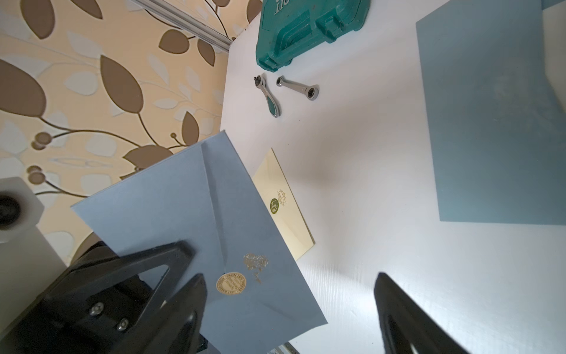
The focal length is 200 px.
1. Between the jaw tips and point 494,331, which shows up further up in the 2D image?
The jaw tips.
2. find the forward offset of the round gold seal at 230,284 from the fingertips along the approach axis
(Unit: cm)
Roughly 5.1 centimeters.
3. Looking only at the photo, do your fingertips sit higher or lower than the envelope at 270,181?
Lower.
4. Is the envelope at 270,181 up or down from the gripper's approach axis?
Down.
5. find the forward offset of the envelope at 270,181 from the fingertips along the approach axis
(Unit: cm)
Roughly 31.8 centimeters.
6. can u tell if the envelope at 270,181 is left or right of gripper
Left.
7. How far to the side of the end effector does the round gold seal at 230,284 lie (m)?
Left: 0.050 meters.
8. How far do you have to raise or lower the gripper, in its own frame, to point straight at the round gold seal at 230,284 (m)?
Down: 0.069 meters.
